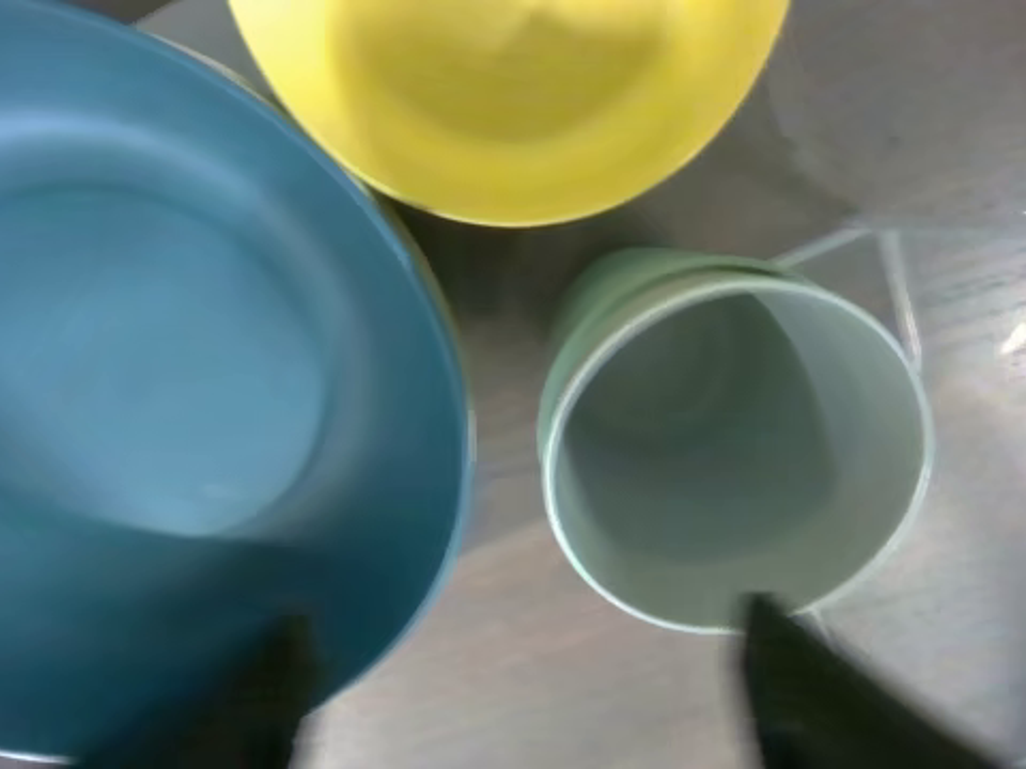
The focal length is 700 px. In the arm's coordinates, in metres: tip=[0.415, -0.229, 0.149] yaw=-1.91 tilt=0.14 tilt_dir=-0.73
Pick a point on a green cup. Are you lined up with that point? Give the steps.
Green cup: pixel (736, 434)
Spot straight below the gripper: (507, 340)
Gap right in the picture ≈ 0.073 m
Gap up in the picture ≈ -0.023 m
Picture right, in the arm's axes = (cos(yaw), sin(yaw)) = (cos(-1.91), sin(-1.91)) = (-0.333, -0.943)
Picture up, in the arm's axes = (-sin(yaw), cos(yaw)) = (0.943, -0.333)
Move = gap right × picture right + gap up × picture up = 0.073 × (-0.333, -0.943) + (-0.023) × (0.943, -0.333) = (-0.046, -0.061) m
Target = tip + move = (0.415, -0.229) + (-0.046, -0.061) = (0.369, -0.290) m
Length of the move = √((-0.046)² + (-0.061)²) = 0.076 m
Lined up (within 0.02 m)? 0.076 ≥ 0.02, so no
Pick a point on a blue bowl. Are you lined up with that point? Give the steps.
Blue bowl: pixel (161, 451)
Spot straight below the gripper: (507, 340)
Gap right in the picture ≈ -0.113 m
Gap up in the picture ≈ -0.029 m
Picture right, in the arm's axes = (cos(yaw), sin(yaw)) = (cos(-1.91), sin(-1.91)) = (-0.333, -0.943)
Picture up, in the arm's axes = (-sin(yaw), cos(yaw)) = (0.943, -0.333)
Move = gap right × picture right + gap up × picture up = -0.113 × (-0.333, -0.943) + (-0.029) × (0.943, -0.333) = (0.010, 0.116) m
Target = tip + move = (0.415, -0.229) + (0.010, 0.116) = (0.425, -0.113) m
Length of the move = √(0.010² + 0.116²) = 0.116 m
Lined up (within 0.02 m)? 0.116 ≥ 0.02, so no
